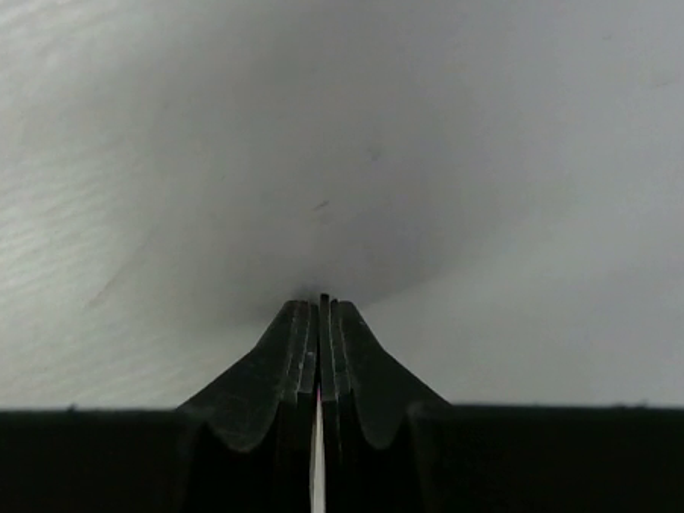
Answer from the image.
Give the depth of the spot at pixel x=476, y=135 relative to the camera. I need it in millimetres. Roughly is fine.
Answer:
138
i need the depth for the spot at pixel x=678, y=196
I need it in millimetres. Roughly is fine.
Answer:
163
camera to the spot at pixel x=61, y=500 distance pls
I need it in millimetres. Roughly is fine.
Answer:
30
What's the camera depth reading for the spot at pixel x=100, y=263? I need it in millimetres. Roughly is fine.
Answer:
130
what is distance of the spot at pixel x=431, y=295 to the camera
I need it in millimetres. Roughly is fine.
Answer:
158
